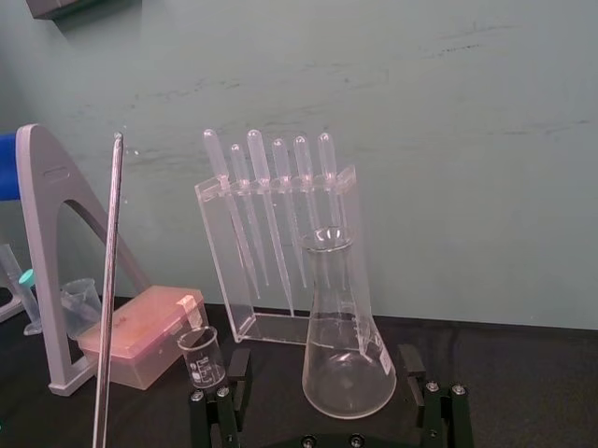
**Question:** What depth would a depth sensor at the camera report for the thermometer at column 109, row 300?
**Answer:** About 10.7in

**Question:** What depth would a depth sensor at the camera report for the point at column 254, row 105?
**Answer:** About 26.2in

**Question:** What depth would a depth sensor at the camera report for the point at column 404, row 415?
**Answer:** About 11.8in

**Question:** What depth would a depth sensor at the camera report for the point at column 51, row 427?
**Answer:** About 13.9in

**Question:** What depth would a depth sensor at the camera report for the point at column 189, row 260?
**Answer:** About 34.8in

